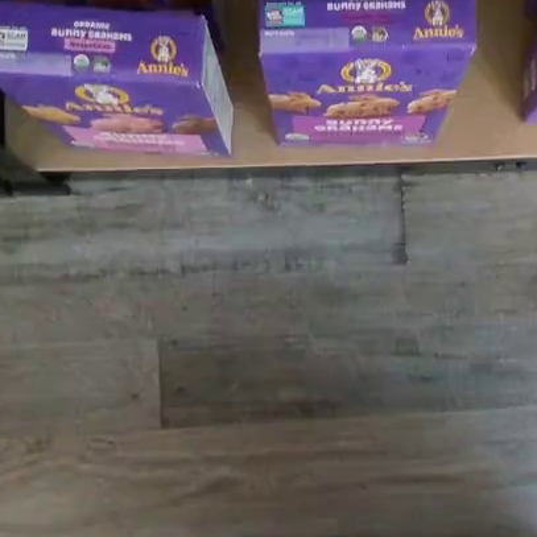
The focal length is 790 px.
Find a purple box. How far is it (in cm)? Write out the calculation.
Location: (367, 63)
Edge pixels: (263, 68), (470, 60)
Span in pixels = sqrt((470 - 263)^2 + (68 - 60)^2) = 207 px
True span: about 13.7 cm
Distance from the camera = focal length * true span / span in pixels = 790 * 13.7 / 207 = 52.3 cm
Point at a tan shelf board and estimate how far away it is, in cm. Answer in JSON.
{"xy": [483, 129], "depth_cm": 70.9}
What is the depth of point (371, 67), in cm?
53.1
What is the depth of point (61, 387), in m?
0.749
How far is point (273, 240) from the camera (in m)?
0.766
